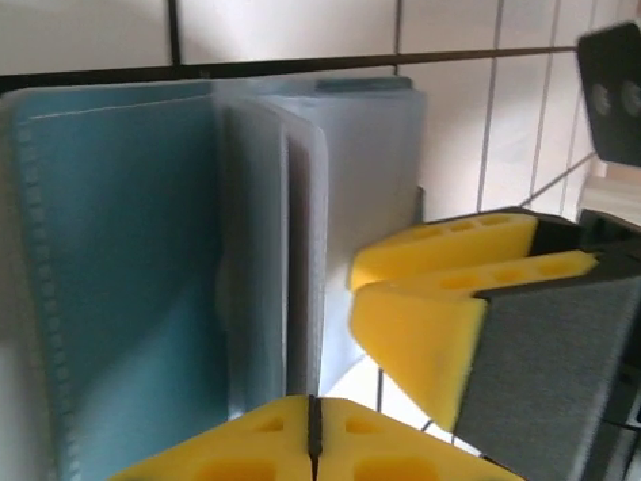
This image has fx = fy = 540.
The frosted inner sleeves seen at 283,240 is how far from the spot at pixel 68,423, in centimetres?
~5.9 cm
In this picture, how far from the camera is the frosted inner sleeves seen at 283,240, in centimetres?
~12.0 cm
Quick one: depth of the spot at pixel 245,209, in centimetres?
~12.9 cm
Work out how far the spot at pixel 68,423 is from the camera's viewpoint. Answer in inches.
~4.3 in
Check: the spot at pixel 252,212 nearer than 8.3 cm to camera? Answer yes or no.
No
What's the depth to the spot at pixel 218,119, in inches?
~5.0 in
